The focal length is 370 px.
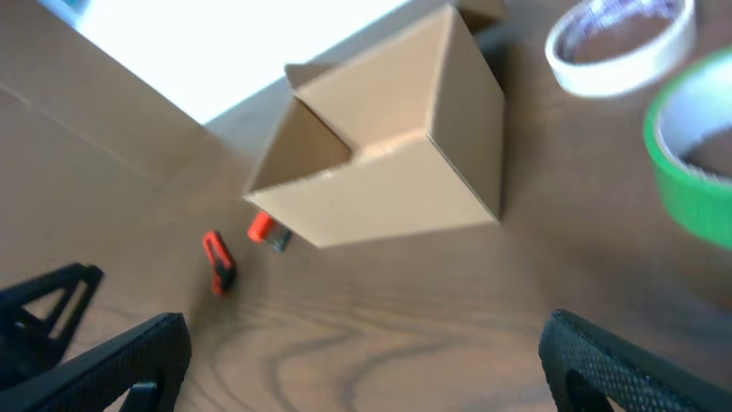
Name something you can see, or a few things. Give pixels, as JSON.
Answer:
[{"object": "green roll", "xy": [692, 160]}]

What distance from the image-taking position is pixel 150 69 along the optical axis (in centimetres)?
92.6

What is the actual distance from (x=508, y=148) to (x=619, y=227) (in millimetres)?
109

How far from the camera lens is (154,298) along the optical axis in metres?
0.592

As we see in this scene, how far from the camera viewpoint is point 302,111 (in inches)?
15.71

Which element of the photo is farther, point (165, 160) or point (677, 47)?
point (165, 160)

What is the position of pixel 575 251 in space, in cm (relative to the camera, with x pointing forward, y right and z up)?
(22.4, 12.9, -2.8)

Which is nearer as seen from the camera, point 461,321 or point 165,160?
point 461,321

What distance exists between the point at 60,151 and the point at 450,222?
1019 millimetres

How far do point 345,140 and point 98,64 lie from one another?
84.5 cm

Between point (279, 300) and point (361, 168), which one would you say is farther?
point (279, 300)

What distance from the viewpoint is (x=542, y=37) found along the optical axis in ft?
1.131

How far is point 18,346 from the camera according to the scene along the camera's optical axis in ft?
0.887

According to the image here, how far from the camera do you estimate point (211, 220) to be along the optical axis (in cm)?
61.6

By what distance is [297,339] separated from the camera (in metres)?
0.335

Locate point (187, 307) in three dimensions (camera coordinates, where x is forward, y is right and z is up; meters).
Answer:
(0.505, -0.240, -0.141)

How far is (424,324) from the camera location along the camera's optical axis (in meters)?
0.262

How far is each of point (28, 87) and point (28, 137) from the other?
11.4 cm
